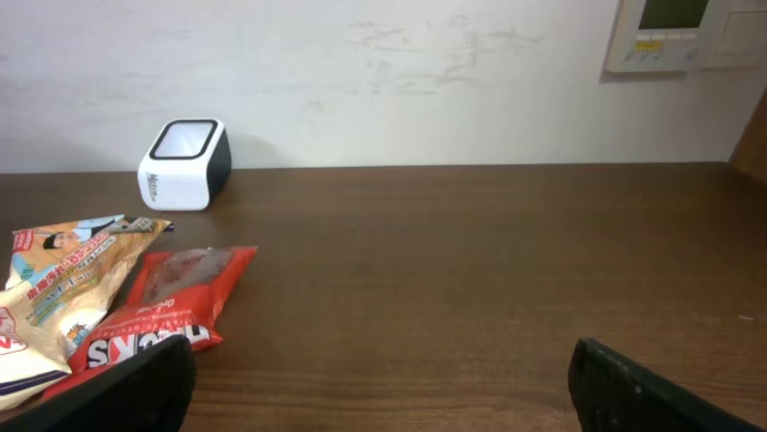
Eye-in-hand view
(1) Distance, please: fingertips to the bag at (73, 258).
A. 32.6 centimetres
B. 58.2 centimetres
Solution: A
